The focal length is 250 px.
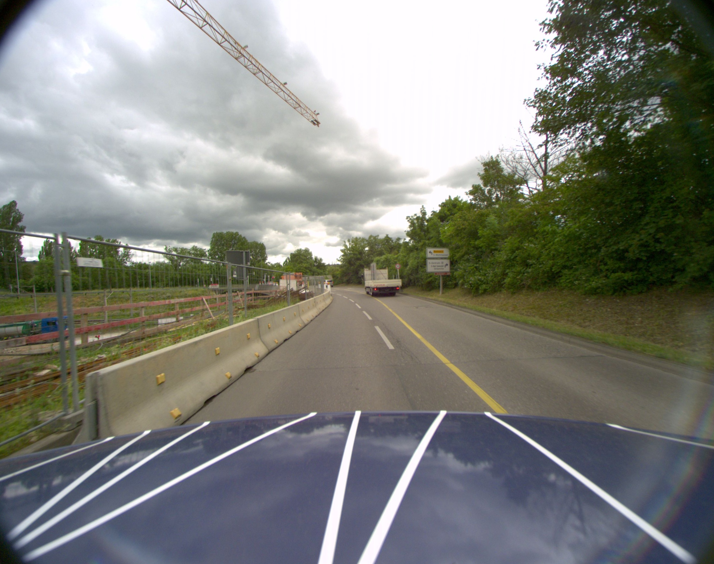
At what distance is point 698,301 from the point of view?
5.50 m

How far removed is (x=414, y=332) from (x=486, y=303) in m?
6.81

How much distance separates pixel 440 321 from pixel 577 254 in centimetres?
477

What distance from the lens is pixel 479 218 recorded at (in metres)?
15.7

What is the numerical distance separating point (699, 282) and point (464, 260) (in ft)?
40.0

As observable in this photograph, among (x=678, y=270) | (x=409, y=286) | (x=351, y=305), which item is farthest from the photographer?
(x=409, y=286)

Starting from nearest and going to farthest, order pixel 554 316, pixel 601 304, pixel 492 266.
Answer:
pixel 601 304 < pixel 554 316 < pixel 492 266

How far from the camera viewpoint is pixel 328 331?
865 centimetres

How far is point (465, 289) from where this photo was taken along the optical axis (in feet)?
56.6

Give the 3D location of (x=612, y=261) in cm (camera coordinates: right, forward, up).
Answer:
(743, 729, 60)

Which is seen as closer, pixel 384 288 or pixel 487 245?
pixel 487 245

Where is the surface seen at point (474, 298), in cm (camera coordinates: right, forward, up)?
(683, 1457, -94)

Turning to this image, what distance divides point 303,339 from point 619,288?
9.11 m

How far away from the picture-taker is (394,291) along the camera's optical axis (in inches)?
851

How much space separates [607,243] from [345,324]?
332 inches

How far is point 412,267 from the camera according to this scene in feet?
81.8

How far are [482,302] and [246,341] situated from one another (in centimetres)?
1200

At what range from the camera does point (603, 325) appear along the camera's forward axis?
6566 millimetres

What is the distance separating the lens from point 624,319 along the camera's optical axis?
630 centimetres

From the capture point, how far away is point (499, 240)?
48.5 feet

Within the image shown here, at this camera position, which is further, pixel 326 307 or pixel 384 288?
pixel 384 288

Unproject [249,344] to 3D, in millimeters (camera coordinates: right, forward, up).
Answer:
(-2233, 5251, -1305)

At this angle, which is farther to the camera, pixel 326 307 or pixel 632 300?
pixel 326 307
